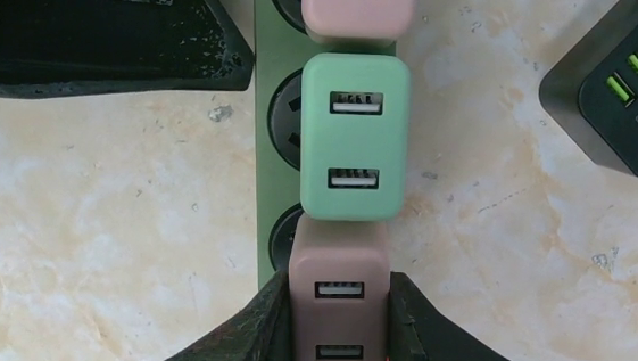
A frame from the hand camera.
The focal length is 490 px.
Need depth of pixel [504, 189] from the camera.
Roughly 7.8 inches.
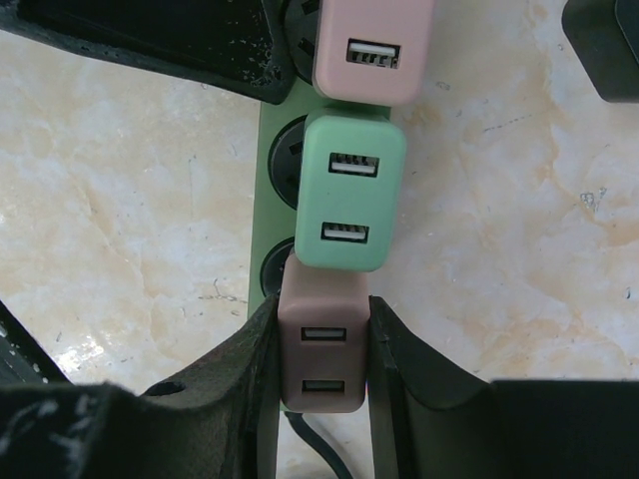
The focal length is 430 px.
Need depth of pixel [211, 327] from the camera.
Roughly 8.3 inches.
